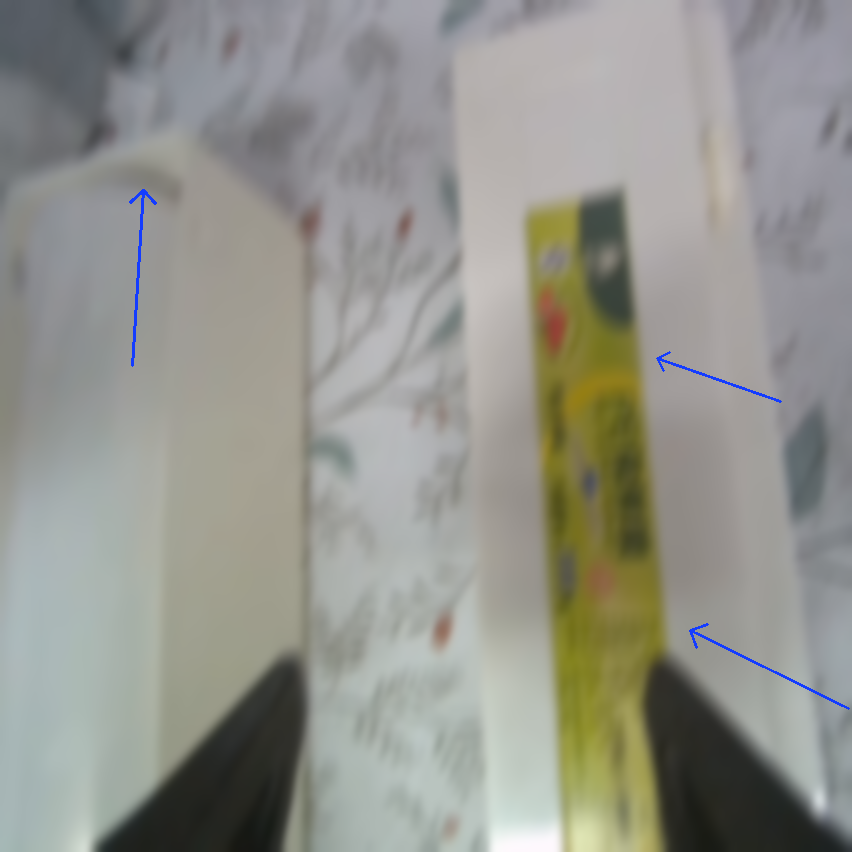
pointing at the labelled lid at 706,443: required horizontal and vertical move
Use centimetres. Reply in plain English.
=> Translate 6.2 centimetres right and 2.5 centimetres up.
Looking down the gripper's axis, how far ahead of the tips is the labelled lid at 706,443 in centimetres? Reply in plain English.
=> About 5.0 centimetres.
